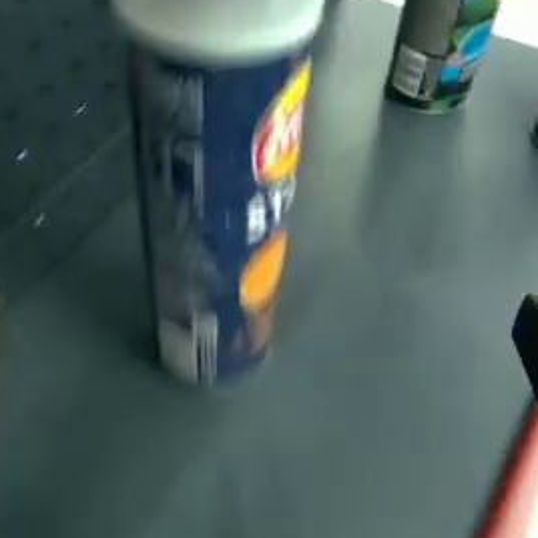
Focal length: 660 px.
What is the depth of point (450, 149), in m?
0.49
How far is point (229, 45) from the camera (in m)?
0.20
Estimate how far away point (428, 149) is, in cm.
49.6
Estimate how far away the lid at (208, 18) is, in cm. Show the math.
Physical size ≈ 6.6 cm
Endpoints: (117, 18), (320, 18)
Size in the image = 320 − 117 = 203 px
Distance from the camera = focal length × physical size ÷ size in the image = 660 × 6.6 ÷ 203 = 21.5 cm
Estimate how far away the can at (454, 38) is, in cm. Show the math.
Physical size ≈ 6.5 cm
Endpoints: (400, 25), (486, 46)
Size in the image = √((486 − 400)² + (46 − 25)²) = 89 px
Distance from the camera = focal length × physical size ÷ size in the image = 660 × 6.5 ÷ 89 = 48.2 cm
